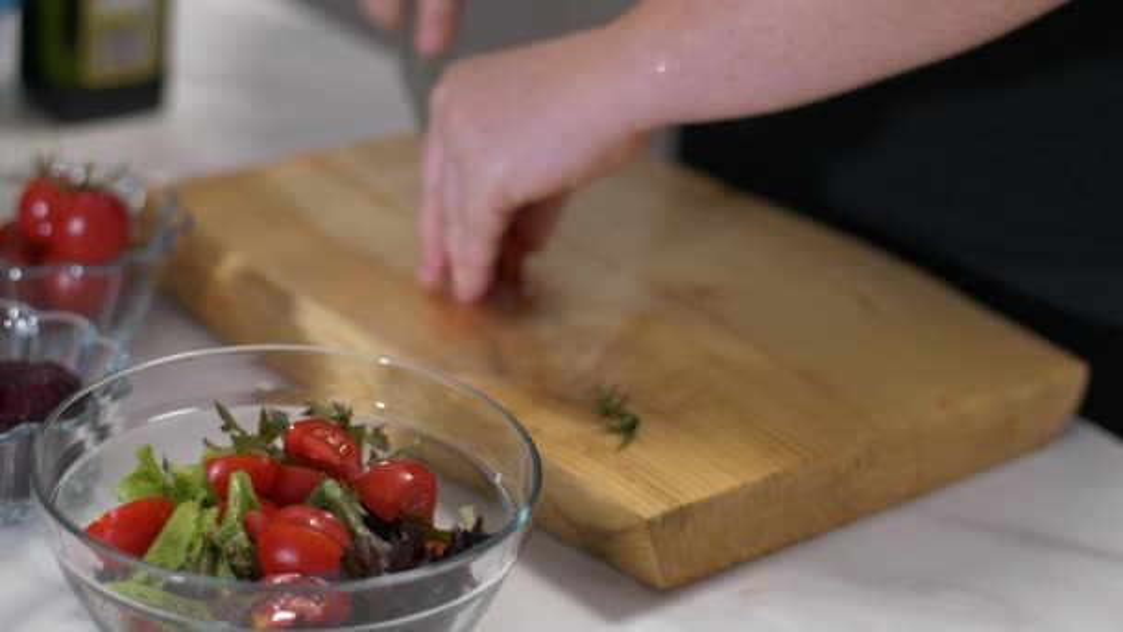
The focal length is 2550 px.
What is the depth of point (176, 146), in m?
1.436
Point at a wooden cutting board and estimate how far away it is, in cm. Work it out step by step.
Pixel: (667, 324)
Edges: (187, 243), (1051, 435)
Apparent size = √((1051 − 187)² + (435 − 243)²) = 885 px
Real size ≈ 39.8 cm
Depth = focal length × real size ÷ apparent size = 2550 × 39.8 ÷ 885 = 114.7 cm
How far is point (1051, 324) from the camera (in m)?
1.221
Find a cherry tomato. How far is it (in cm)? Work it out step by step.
Pixel: (133, 525)
Edges: (95, 536), (174, 509)
Apparent size = √((174 − 95)² + (536 − 509)²) = 83 px
Real size ≈ 2.9 cm
Depth = focal length × real size ÷ apparent size = 2550 × 2.9 ÷ 83 = 89.1 cm
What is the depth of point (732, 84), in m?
1.036
